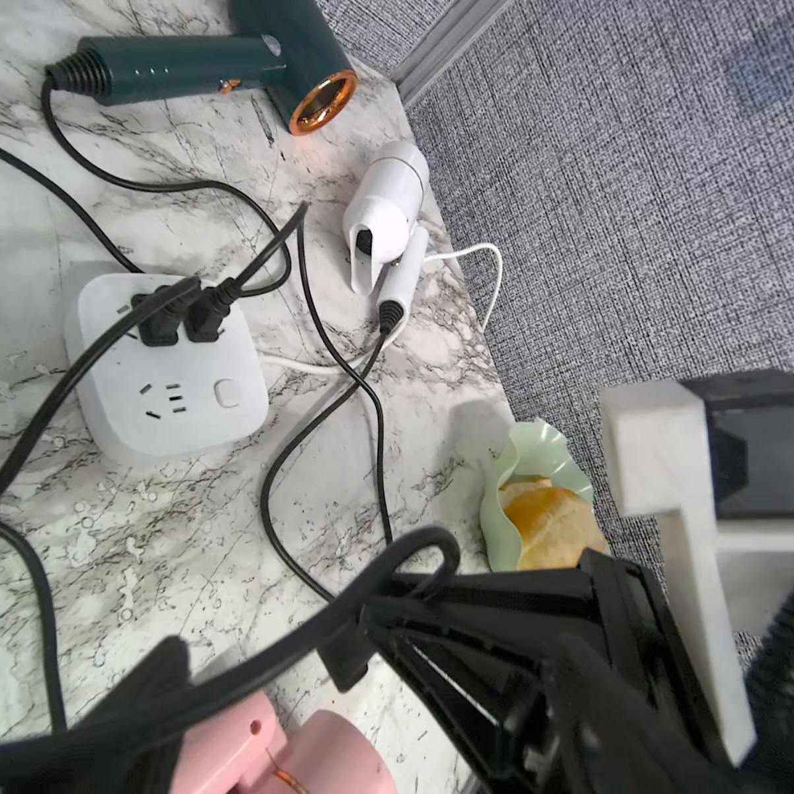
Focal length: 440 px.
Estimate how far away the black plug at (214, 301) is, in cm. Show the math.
Physical size ≈ 4.1 cm
Endpoints: (193, 342), (227, 278)
Apparent size = √((227 - 193)² + (342 - 278)²) = 72 px
Depth = focal length × physical size / apparent size = 440 × 4.1 / 72 = 25.1 cm
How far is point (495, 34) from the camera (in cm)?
57.9
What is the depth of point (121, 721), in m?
0.074
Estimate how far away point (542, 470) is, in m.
0.513
